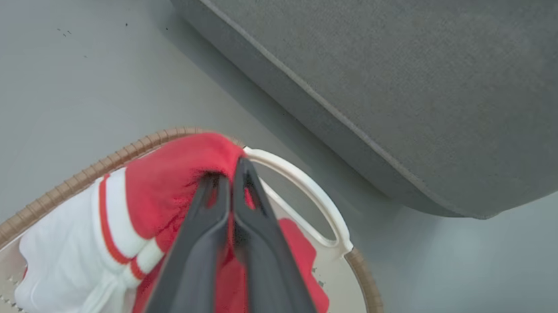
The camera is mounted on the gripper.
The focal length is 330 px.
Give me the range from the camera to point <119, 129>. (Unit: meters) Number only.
0.395
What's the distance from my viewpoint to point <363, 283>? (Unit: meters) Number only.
0.261
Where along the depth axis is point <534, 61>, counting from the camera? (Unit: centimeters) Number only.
28.2
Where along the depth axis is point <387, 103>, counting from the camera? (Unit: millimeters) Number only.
354
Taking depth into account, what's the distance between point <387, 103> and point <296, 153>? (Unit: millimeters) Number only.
176
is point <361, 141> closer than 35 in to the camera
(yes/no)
yes
